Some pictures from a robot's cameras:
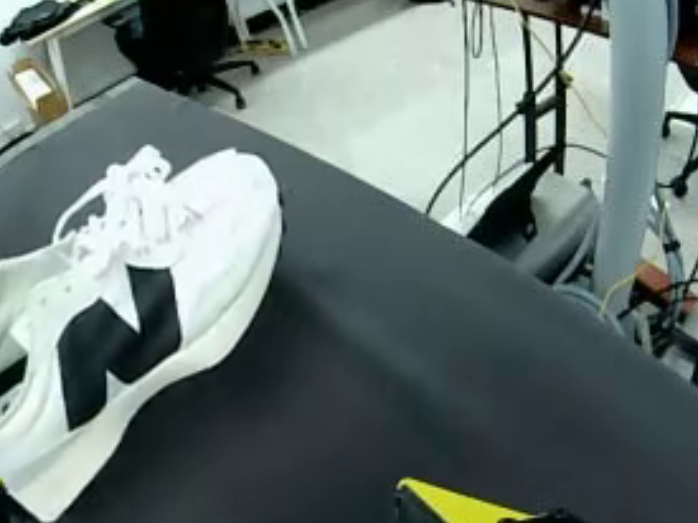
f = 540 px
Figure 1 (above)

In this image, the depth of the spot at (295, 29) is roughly 3.11 meters.
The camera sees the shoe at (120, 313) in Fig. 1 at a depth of 0.28 meters.
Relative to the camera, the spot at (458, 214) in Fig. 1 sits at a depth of 1.23 meters.
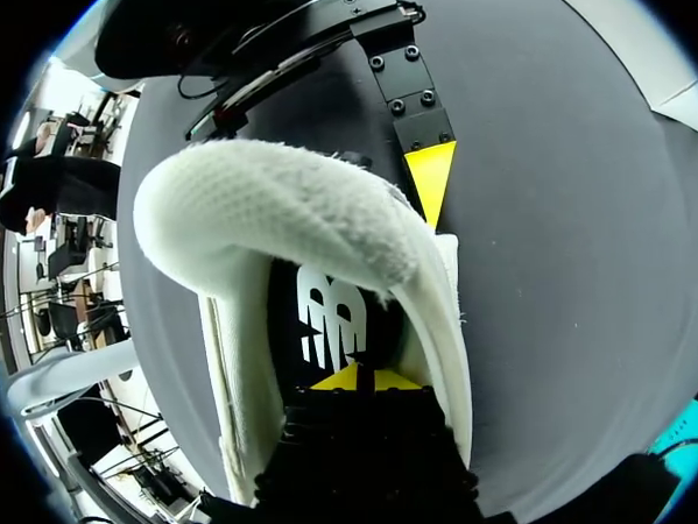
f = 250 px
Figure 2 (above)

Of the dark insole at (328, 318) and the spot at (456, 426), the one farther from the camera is the dark insole at (328, 318).
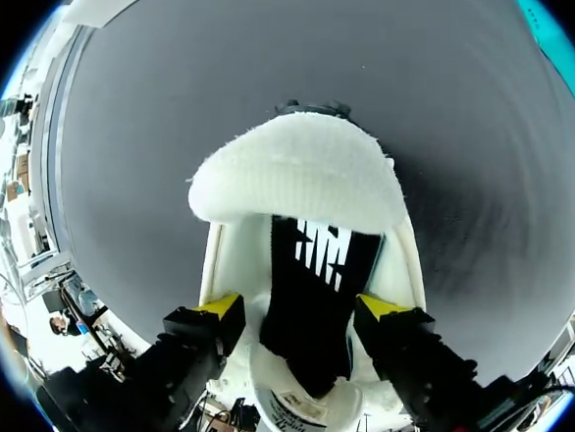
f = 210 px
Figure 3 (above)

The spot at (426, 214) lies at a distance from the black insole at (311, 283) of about 0.10 meters.
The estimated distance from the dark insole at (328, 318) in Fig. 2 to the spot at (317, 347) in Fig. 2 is 0.02 meters.
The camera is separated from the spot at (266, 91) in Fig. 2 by 0.10 meters.
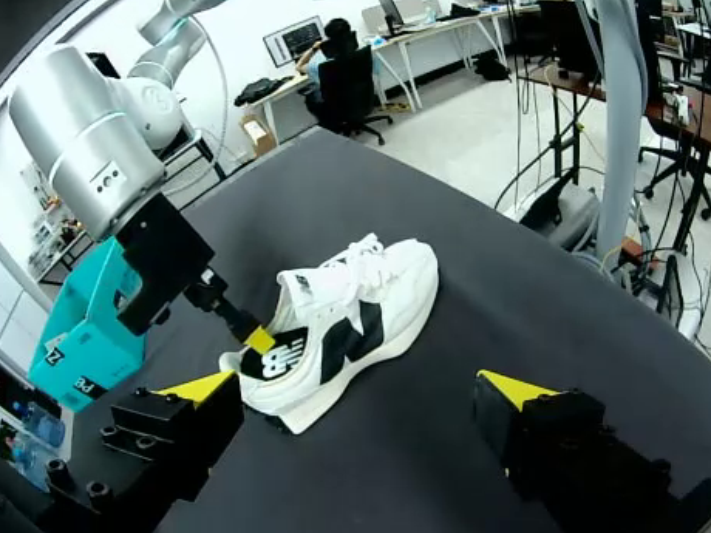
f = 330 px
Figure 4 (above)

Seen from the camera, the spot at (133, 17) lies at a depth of 1.83 meters.
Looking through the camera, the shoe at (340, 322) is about 0.34 meters away.
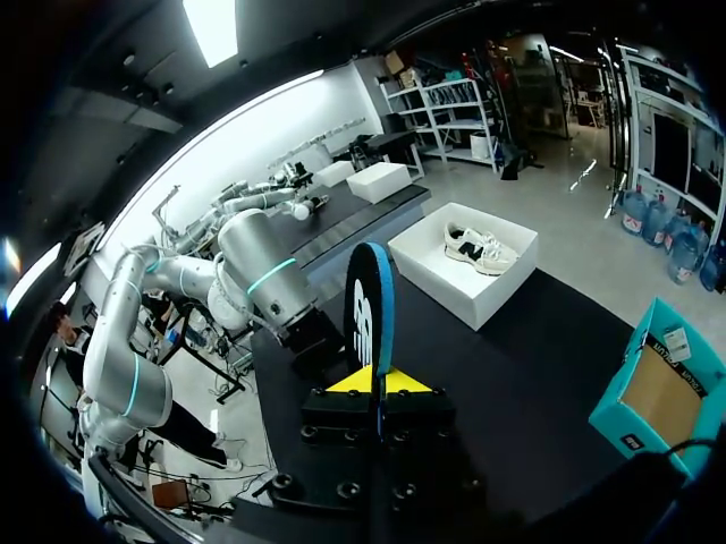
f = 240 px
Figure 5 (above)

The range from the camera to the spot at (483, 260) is 0.70 meters.
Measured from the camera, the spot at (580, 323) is 0.46 meters away.
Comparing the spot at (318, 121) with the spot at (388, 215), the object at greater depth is the spot at (318, 121).
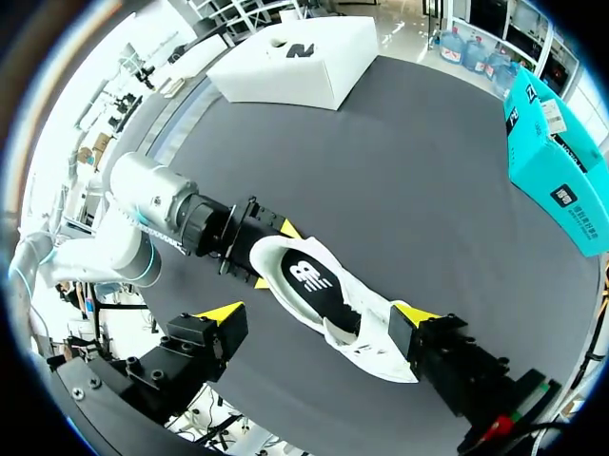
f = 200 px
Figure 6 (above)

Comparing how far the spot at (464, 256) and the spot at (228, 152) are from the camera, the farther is the spot at (228, 152).
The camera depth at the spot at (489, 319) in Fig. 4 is 0.36 meters.
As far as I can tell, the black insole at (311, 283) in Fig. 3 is 0.11 meters from the camera.
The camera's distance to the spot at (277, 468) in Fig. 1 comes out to 0.35 meters.
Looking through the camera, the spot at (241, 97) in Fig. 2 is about 0.10 meters away.
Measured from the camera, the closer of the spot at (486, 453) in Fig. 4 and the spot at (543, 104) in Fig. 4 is the spot at (486, 453) in Fig. 4.
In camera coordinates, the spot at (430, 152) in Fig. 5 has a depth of 4.03 meters.
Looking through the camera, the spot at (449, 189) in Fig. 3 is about 0.12 meters away.
